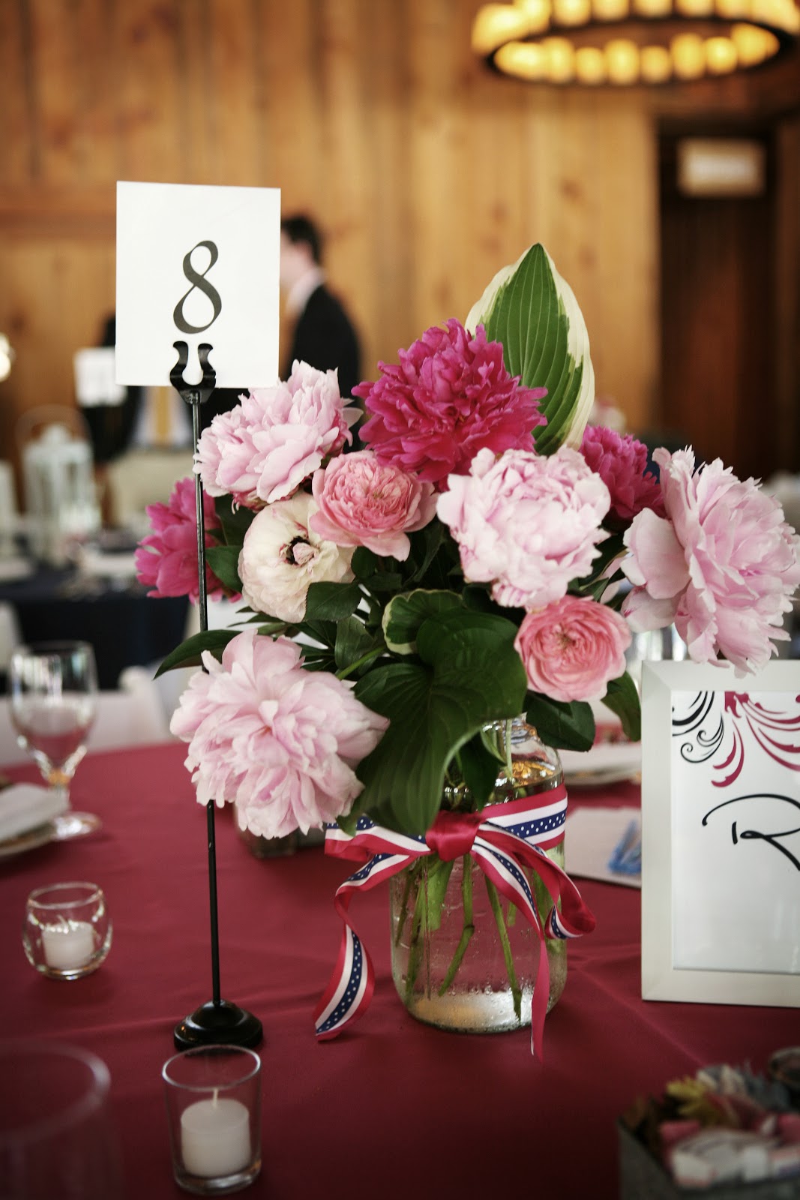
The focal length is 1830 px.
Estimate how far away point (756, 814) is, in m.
1.036
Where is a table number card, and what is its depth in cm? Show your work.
Position in the image: (198, 281)
Edge pixels: (191, 185), (198, 382)
Apparent size = √((198 − 191)² + (382 − 185)²) = 197 px
Actual size ≈ 10.9 cm
Depth = focal length × actual size ÷ apparent size = 1830 × 10.9 ÷ 197 = 101.3 cm
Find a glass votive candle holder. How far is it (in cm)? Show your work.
Position in the image: (215, 1117)
Edge pixels: (212, 1045), (216, 1194)
Apparent size = √((216 − 212)² + (1194 − 1045)²) = 149 px
Actual size ≈ 7.2 cm
Depth = focal length × actual size ÷ apparent size = 1830 × 7.2 ÷ 149 = 88.4 cm
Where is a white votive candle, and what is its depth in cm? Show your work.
Position in the image: (215, 1138)
Edge pixels: (211, 1179), (220, 1099)
Apparent size = √((220 − 211)² + (1179 − 1099)²) = 81 px
Actual size ≈ 3.8 cm
Depth = focal length × actual size ÷ apparent size = 1830 × 3.8 ÷ 81 = 85.9 cm
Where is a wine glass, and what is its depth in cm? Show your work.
Position in the image: (56, 717)
Edge pixels: (47, 642), (71, 837)
Apparent size = √((71 − 47)² + (837 − 642)²) = 196 px
Actual size ≈ 15.5 cm
Depth = focal length × actual size ÷ apparent size = 1830 × 15.5 ÷ 196 = 144.7 cm
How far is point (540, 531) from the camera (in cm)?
86.9
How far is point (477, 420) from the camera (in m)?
0.897
